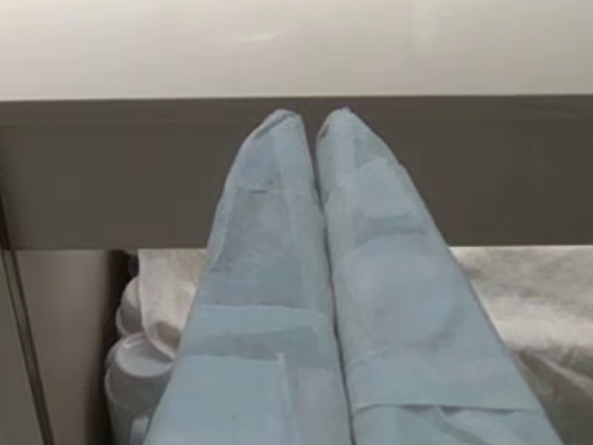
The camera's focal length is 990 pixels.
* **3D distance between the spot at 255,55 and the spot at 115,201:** 110 millimeters.
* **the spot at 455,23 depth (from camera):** 566 millimeters.
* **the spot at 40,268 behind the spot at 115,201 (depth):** 91 millimeters.
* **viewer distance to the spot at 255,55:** 534 millimeters.
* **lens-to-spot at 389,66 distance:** 525 millimeters.
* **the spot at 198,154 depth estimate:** 518 millimeters.
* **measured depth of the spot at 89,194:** 535 millimeters.
